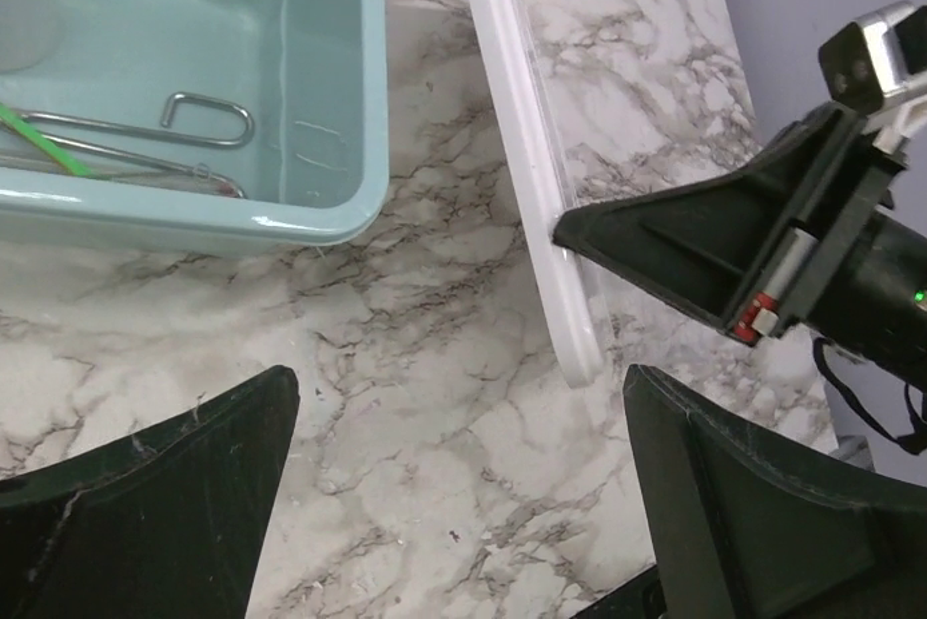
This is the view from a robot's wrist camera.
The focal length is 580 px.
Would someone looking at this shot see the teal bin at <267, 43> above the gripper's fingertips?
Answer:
yes
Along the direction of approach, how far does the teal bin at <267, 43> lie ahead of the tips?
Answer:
~27 cm
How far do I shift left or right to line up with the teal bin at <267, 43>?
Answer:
left by 13 cm
